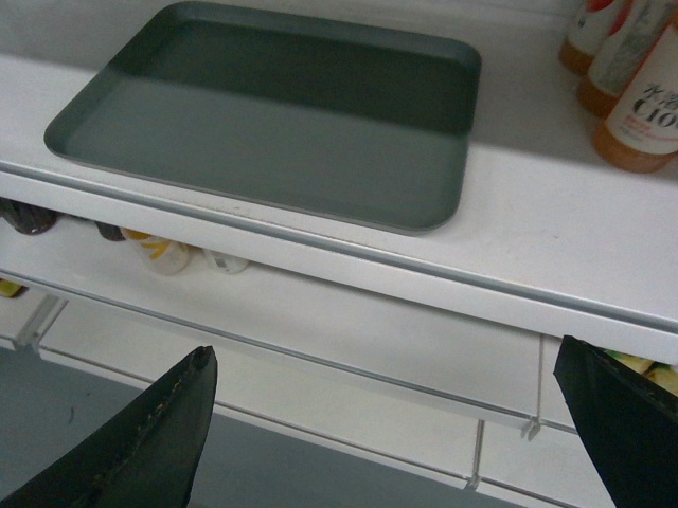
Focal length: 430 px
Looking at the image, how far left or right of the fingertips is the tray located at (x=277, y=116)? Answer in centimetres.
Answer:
7.6 to the left
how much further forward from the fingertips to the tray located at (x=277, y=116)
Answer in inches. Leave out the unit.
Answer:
12.6
